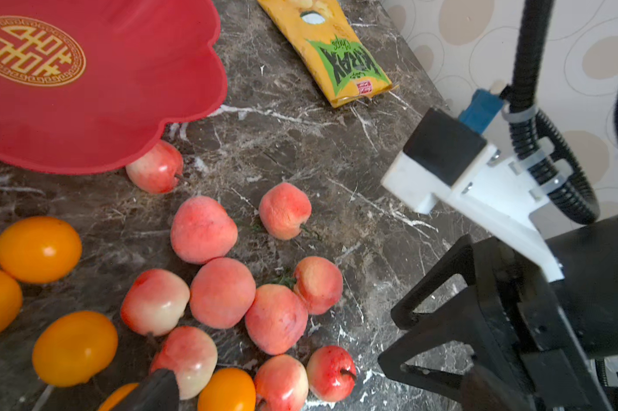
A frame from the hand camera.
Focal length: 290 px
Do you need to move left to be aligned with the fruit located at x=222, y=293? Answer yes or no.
Yes
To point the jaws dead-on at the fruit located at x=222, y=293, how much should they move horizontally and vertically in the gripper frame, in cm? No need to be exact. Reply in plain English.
The in-plane displacement from the gripper axis to the fruit located at x=222, y=293 amounts to 6 cm to the left and 3 cm down.
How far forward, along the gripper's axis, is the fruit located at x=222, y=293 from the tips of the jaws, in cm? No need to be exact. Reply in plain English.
Depth-wise, along the approach, the fruit located at x=222, y=293 lies in front of the fingers by 8 cm.
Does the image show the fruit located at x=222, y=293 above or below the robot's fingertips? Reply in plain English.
In the image, the fruit located at x=222, y=293 is above the robot's fingertips.
